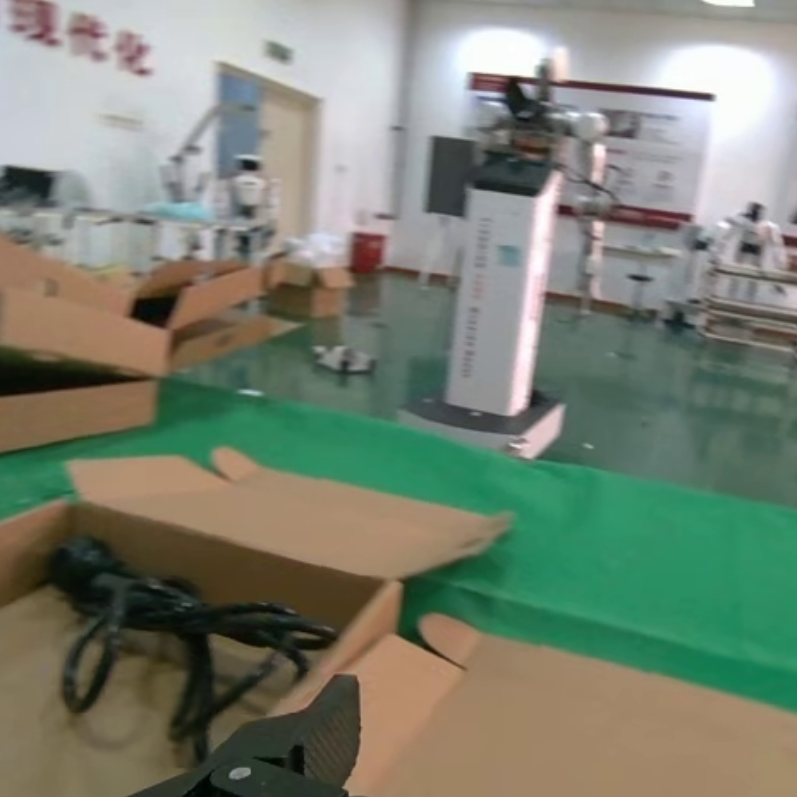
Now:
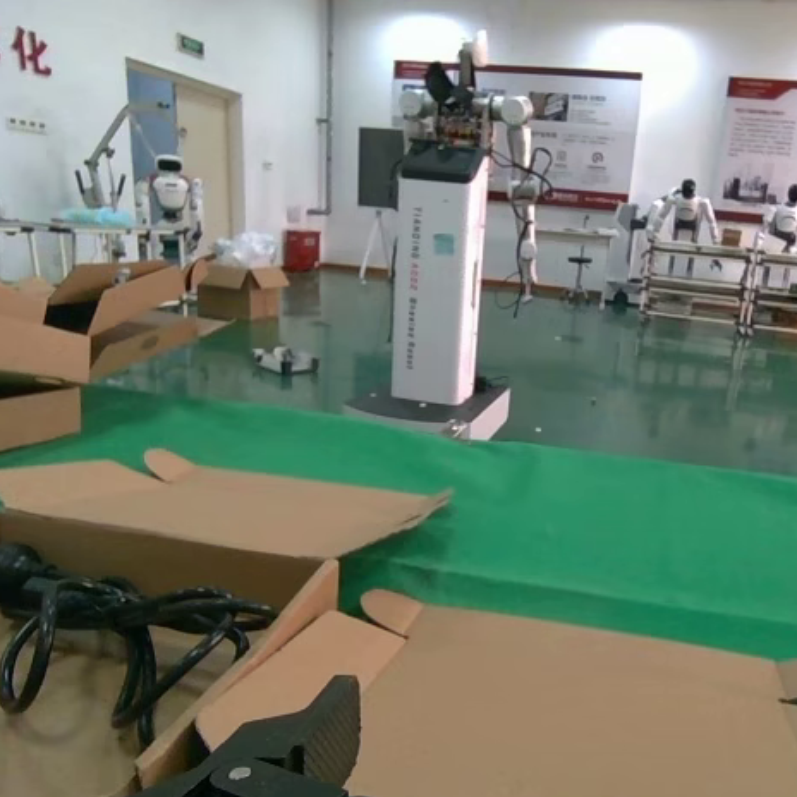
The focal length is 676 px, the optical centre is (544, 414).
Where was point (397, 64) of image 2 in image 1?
[473, 76]
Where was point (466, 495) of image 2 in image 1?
[526, 519]
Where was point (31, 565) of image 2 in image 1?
[102, 560]
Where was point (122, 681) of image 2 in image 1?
[180, 689]
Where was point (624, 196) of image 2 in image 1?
[689, 216]
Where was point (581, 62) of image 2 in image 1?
[654, 81]
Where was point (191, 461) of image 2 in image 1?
[255, 461]
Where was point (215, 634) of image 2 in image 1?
[276, 652]
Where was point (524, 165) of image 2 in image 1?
[594, 181]
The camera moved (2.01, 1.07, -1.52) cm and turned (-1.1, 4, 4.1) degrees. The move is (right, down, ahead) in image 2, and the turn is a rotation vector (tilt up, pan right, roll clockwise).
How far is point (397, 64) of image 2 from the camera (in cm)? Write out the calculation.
Same point in image 1: (473, 76)
Lens distortion: small
With the camera's turn undone = (473, 76) rotated by (1.1, -4, -4.1) degrees = (399, 64)
Disparity in x = 399 - 397 = 2 px, too small to triangulate
Depth ~ 679.1 cm
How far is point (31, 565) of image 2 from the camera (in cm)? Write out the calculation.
Same point in image 1: (102, 560)
Lens distortion: too large to triangulate
Depth ~ 42.3 cm
